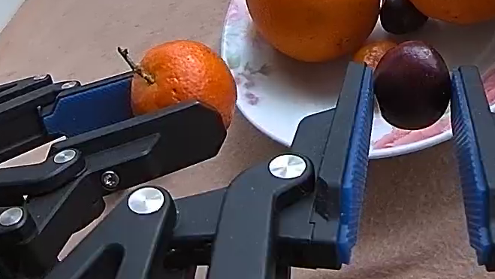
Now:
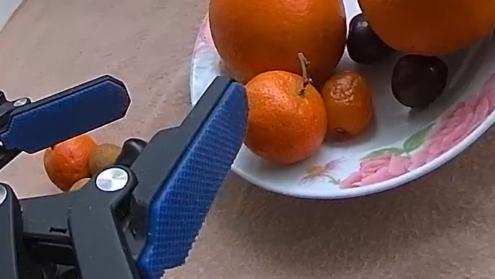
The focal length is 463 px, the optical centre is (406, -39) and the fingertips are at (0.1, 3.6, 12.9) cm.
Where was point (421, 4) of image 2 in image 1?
out of view
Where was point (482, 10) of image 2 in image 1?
out of view
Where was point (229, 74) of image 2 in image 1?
[263, 39]
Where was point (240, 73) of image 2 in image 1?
[275, 38]
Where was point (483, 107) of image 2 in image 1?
out of view
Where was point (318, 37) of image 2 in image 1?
[354, 4]
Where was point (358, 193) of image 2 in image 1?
[386, 155]
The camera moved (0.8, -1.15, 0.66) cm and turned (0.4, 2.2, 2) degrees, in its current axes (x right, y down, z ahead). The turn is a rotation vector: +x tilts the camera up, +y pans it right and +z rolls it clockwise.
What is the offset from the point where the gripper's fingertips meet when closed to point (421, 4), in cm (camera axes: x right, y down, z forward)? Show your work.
Same point in image 1: out of view, so can't triangulate
Depth by eye: about 16.2 cm
Right of the camera = (x - centre x) * depth / focal length = (421 - 406) * 16.2 / 463 = 0.5 cm
Down from the camera = (y - centre y) * depth / focal length = (4 - (-39)) * 16.2 / 463 = 1.5 cm
Offset = (right, down, depth) - fingertips = (0.5, 1.5, 16.2) - (0.1, 3.6, 12.9) = (0.4, -2.1, 3.3) cm
Between the fingers? no
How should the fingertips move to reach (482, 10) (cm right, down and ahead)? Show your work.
Same point in image 1: out of view, so can't triangulate
Depth by eye: about 16.3 cm
Right of the camera = (x - centre x) * depth / focal length = (482 - 406) * 16.3 / 463 = 2.7 cm
Down from the camera = (y - centre y) * depth / focal length = (10 - (-39)) * 16.3 / 463 = 1.7 cm
Offset = (right, down, depth) - fingertips = (2.7, 1.7, 16.3) - (0.1, 3.6, 12.9) = (2.6, -1.9, 3.4) cm
Between the fingers? no
